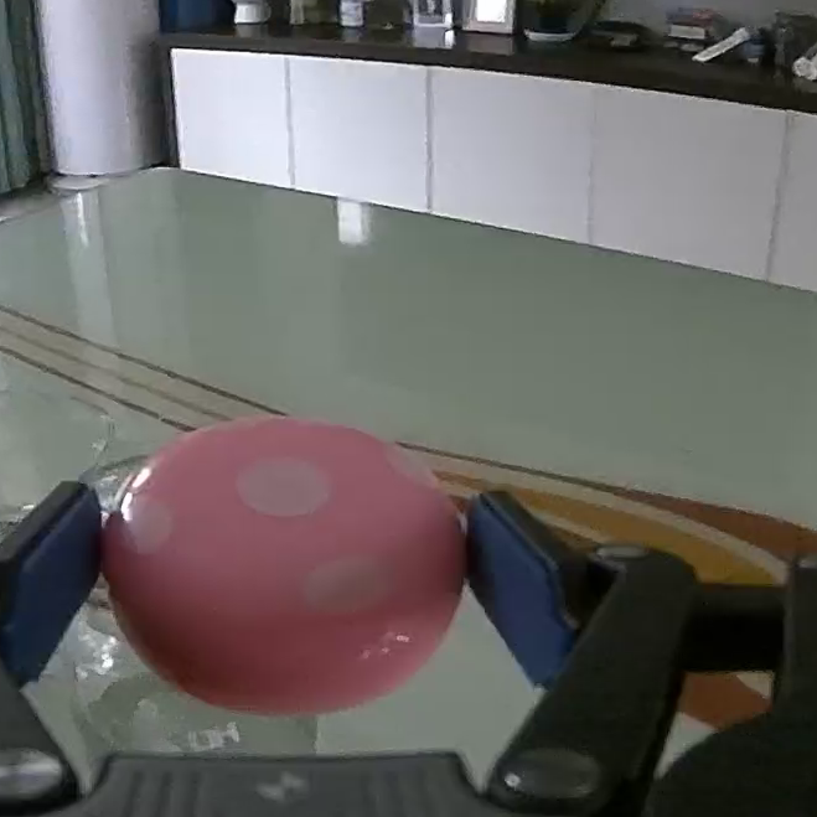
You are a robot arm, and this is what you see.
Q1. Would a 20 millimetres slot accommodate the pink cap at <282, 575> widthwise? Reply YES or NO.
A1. NO

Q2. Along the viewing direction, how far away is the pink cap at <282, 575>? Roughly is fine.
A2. The pink cap at <282, 575> sits about 5 inches away.

